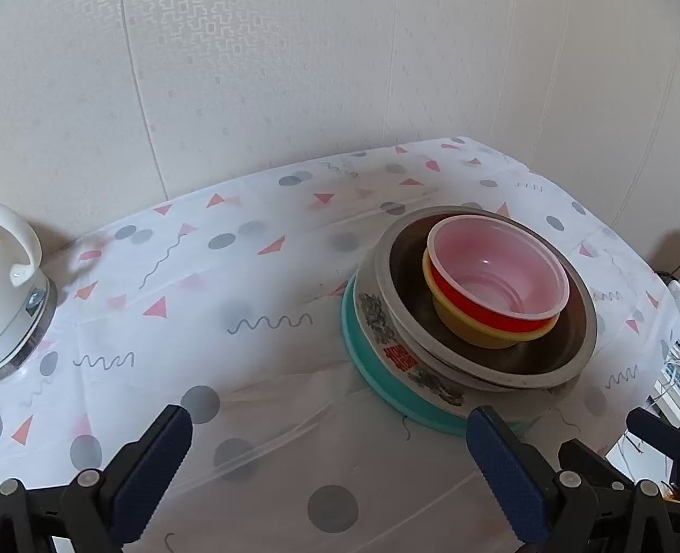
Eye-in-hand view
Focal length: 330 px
- Find the depth of pixel <298, 261>.
[A] 321 mm
[B] 459 mm
- A
- I'd like to know how much farther the patterned tablecloth seen at <277, 280> is than pixel <350, 532> from where the camera is.
[A] 319 mm
[B] 67 mm
[C] 695 mm
[D] 146 mm
- D
- I'd like the distance from the camera to pixel <159, 139>.
[A] 177 mm
[B] 358 mm
- B
- How far off is pixel <465, 401> from whoever took this picture?
[A] 115 mm
[B] 185 mm
- B
- Camera-to-pixel <142, 406> range?
[A] 134 mm
[B] 88 mm
[C] 204 mm
- C
